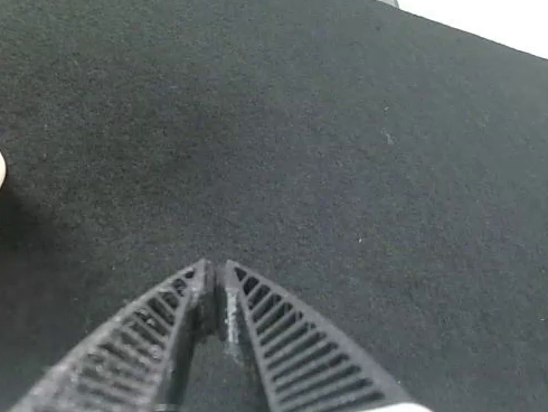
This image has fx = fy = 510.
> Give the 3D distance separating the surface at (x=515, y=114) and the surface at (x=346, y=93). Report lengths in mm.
146 millimetres
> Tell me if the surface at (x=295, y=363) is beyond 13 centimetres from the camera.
no
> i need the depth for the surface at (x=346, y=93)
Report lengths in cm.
33.6 centimetres
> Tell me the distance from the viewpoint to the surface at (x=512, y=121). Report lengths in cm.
38.5 centimetres
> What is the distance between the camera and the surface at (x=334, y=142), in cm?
29.9 centimetres
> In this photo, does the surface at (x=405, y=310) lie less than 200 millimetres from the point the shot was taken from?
no
